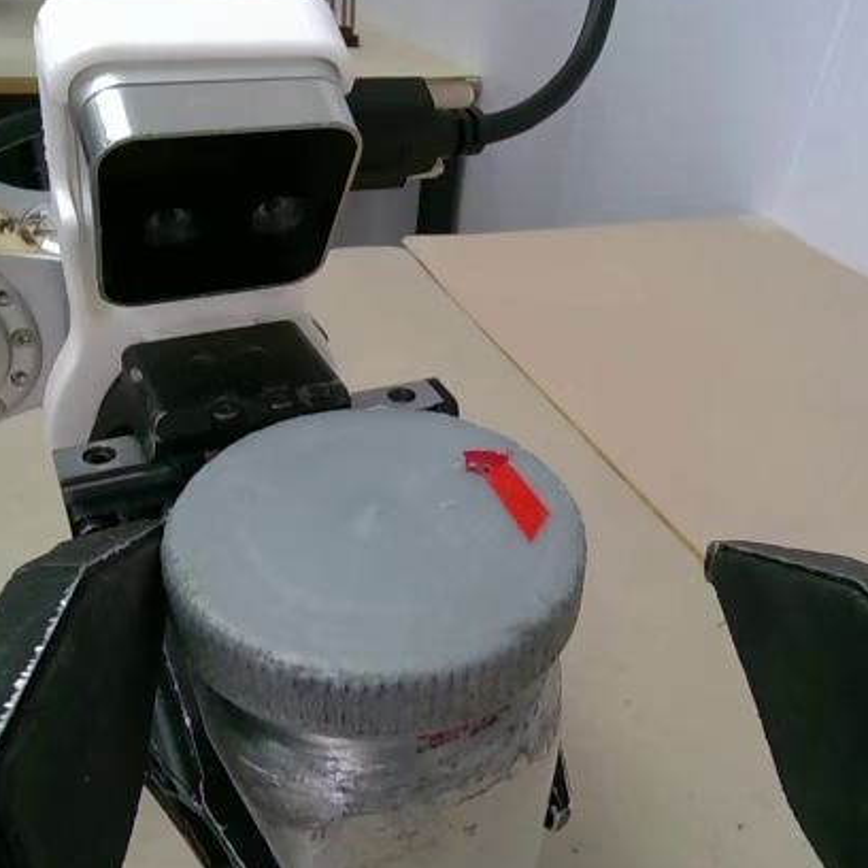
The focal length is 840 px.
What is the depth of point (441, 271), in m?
0.68
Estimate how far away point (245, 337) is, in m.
0.15
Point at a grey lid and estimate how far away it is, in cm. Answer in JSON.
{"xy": [358, 586], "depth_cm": 8.6}
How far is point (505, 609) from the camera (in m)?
0.08
